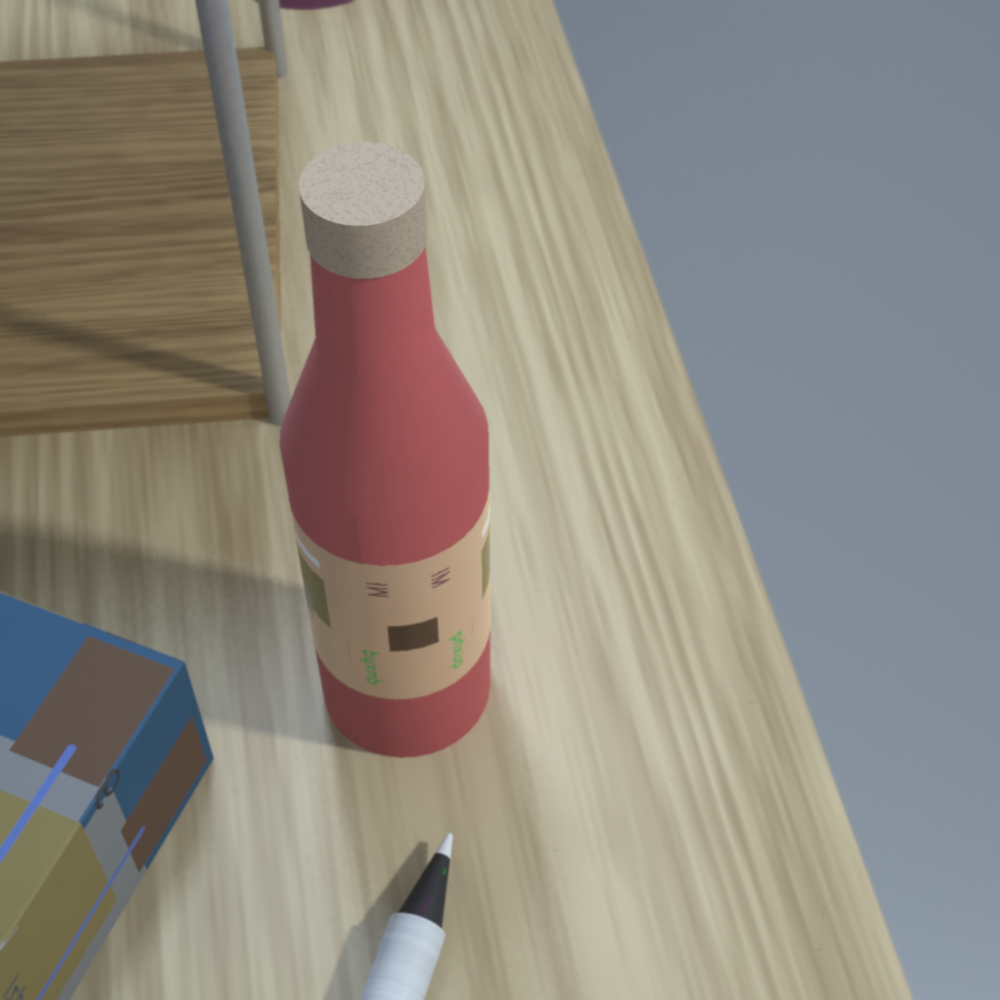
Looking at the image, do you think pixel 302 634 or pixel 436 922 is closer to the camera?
pixel 436 922

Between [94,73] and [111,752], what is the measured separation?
0.403 metres

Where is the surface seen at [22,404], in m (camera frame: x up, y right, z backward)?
(0.038, -0.189, -0.610)

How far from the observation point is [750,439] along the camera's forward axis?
173.1 centimetres

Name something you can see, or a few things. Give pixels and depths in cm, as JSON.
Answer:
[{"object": "bottle", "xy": [387, 469], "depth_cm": 41.4}]

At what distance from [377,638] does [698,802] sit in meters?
0.131

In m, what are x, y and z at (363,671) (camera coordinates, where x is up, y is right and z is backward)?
(-0.055, -0.043, -0.490)

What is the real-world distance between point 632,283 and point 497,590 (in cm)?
17.3

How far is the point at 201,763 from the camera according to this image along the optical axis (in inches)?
20.52

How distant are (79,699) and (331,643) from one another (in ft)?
0.258

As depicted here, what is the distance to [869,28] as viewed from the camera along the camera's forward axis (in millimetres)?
2198

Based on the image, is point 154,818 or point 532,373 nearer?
point 154,818

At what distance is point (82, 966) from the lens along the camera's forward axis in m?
0.481

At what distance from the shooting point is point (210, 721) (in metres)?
0.541

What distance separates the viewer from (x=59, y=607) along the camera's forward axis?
57.0 centimetres

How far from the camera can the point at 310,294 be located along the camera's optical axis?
670 mm

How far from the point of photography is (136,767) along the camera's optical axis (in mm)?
472
